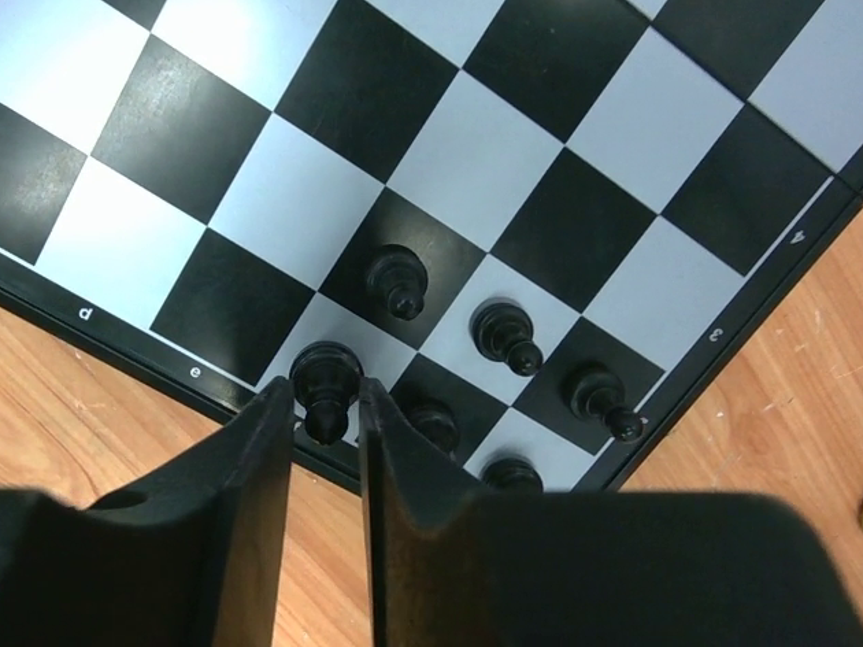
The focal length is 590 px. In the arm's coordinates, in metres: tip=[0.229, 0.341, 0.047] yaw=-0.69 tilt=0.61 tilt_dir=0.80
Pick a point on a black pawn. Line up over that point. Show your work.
Black pawn: pixel (323, 369)
Going straight down, the gripper lands at: (325, 392)
Offset right in the picture ≈ 0.000 m
Offset up in the picture ≈ 0.005 m
Picture right, in the arm's axes = (cos(yaw), sin(yaw)) = (cos(-0.69), sin(-0.69)) = (0.771, -0.637)
Picture up, in the arm's axes = (-sin(yaw), cos(yaw)) = (0.637, 0.771)
Move = offset right · picture right + offset up · picture up = 0.000 · (0.771, -0.637) + 0.005 · (0.637, 0.771) = (0.003, 0.004) m
Goal = tip + move = (0.229, 0.341) + (0.003, 0.004) = (0.232, 0.345) m
Distance to move = √(0.003² + 0.004²) = 0.005 m
Lined up already (within 0.02 m)? 0.005 < 0.02, so yes
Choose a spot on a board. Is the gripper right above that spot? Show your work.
Board: pixel (147, 156)
Going straight down, the gripper lands at: (325, 392)
Offset right in the picture ≈ -0.041 m
Offset up in the picture ≈ 0.058 m
Picture right, in the arm's axes = (cos(yaw), sin(yaw)) = (cos(-0.69), sin(-0.69)) = (0.771, -0.637)
Picture up, in the arm's axes = (-sin(yaw), cos(yaw)) = (0.637, 0.771)
Move = offset right · picture right + offset up · picture up = -0.041 · (0.771, -0.637) + 0.058 · (0.637, 0.771) = (0.005, 0.071) m
Goal = tip + move = (0.229, 0.341) + (0.005, 0.071) = (0.234, 0.412) m
Distance to move = √(0.005² + 0.071²) = 0.071 m
Lined up (within 0.02 m)? 0.071 ≥ 0.02, so no
